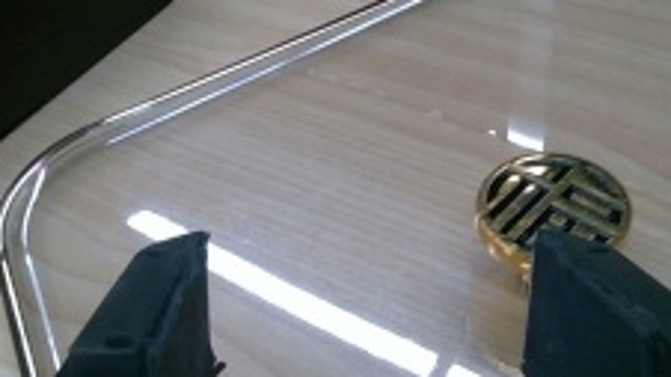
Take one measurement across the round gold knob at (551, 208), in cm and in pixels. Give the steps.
True span ≈ 3.4 cm
Opposite edges: (479, 234), (618, 184)
Apparent span = √((618 − 479)² + (234 − 184)²) = 148 px
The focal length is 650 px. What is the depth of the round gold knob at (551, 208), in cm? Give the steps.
Distance from the camera = focal length × true span / apparent span = 650 × 3.4 / 148 = 14.9 cm
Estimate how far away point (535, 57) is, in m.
0.22
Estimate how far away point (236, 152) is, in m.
0.21
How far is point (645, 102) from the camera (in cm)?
20.0
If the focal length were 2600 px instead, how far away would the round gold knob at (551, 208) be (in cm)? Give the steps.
Distance from the camera = focal length × true span / apparent span = 2600 × 3.4 / 148 = 59.7 cm
